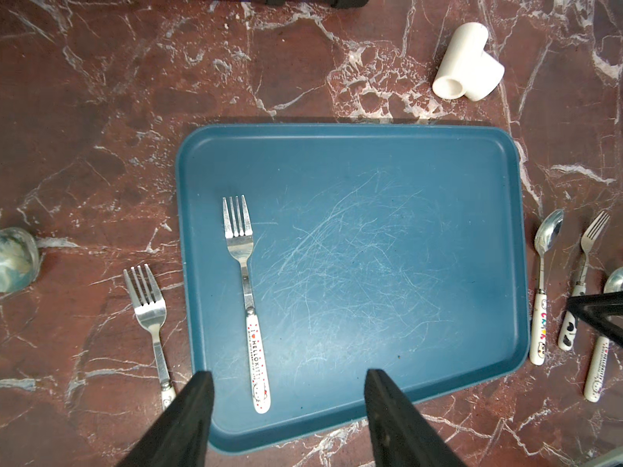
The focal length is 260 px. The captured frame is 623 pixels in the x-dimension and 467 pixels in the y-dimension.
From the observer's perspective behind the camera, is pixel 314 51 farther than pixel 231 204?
Yes

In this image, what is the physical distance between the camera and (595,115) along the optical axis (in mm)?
403

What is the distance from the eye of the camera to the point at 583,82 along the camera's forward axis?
1.294ft

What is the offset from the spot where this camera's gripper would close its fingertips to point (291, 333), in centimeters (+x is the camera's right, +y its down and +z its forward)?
(-1.2, 3.7, 14.9)

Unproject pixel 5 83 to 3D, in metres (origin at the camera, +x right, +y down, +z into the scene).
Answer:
(-0.232, -0.107, 0.178)

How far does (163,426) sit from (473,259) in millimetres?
339

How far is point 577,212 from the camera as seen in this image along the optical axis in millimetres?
390

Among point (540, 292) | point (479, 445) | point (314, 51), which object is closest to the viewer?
point (314, 51)

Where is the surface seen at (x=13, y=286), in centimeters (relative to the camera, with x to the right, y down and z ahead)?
(-21.2, 3.5, 16.8)

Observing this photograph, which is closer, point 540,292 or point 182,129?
point 182,129

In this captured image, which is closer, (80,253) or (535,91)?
(80,253)

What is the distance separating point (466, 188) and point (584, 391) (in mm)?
324

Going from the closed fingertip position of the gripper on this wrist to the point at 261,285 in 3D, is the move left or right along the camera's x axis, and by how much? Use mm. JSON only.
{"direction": "left", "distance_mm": 38}

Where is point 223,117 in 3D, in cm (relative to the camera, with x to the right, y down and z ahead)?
(-8.1, -9.9, 23.3)

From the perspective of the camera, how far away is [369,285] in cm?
27.2

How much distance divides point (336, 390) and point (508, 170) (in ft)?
1.03

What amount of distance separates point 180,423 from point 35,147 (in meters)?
0.24

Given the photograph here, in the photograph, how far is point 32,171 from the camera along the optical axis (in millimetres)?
184

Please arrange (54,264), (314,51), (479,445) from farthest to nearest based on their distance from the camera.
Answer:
(479,445) → (314,51) → (54,264)

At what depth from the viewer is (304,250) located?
24.9cm

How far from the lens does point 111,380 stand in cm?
20.2

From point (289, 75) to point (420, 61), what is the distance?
15.5 cm

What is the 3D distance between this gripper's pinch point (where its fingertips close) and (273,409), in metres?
0.18

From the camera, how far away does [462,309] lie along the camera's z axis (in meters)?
0.31

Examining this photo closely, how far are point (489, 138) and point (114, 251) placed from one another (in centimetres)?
41.2

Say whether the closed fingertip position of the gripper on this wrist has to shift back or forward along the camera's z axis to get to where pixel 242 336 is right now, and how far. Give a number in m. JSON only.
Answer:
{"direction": "forward", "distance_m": 0.137}

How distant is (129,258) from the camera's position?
20.6cm
